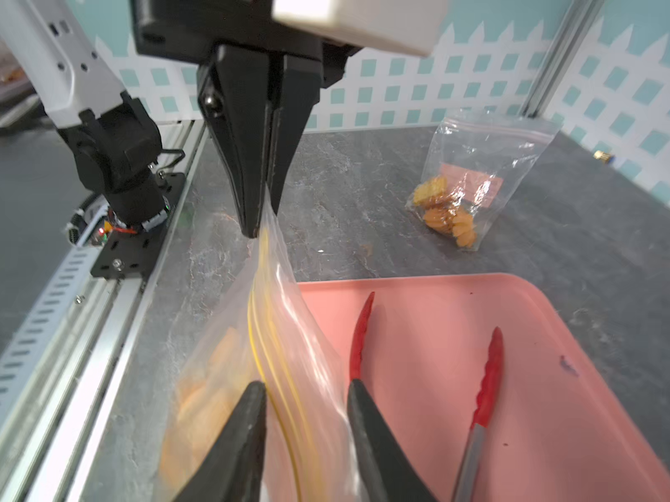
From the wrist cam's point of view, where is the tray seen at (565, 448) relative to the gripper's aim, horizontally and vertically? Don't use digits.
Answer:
twenty centimetres to the right, then fourteen centimetres down
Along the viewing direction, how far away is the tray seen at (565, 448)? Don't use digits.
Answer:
twenty-two centimetres
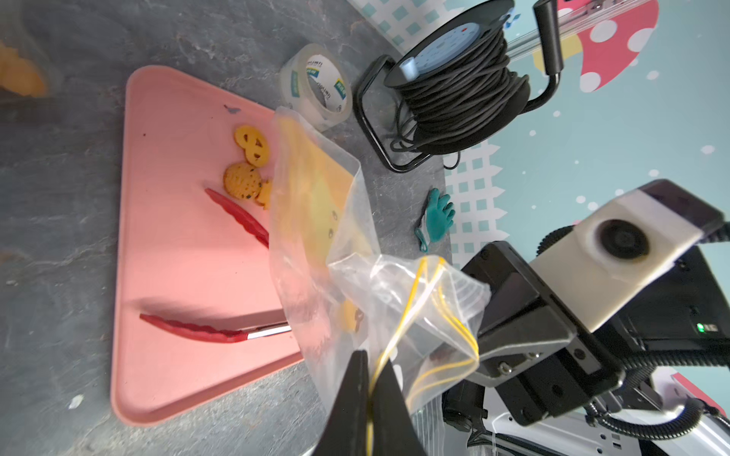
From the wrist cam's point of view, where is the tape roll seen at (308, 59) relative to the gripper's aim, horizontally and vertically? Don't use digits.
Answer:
eight centimetres to the left, then twelve centimetres up
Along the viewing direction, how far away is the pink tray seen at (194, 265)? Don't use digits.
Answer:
twenty-six centimetres
